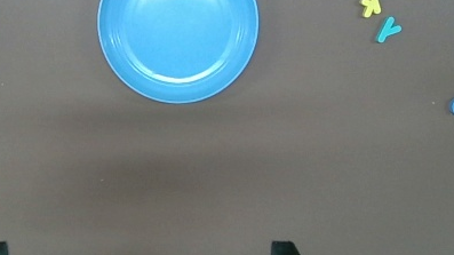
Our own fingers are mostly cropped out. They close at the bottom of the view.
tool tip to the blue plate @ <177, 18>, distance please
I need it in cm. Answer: approx 42.0 centimeters
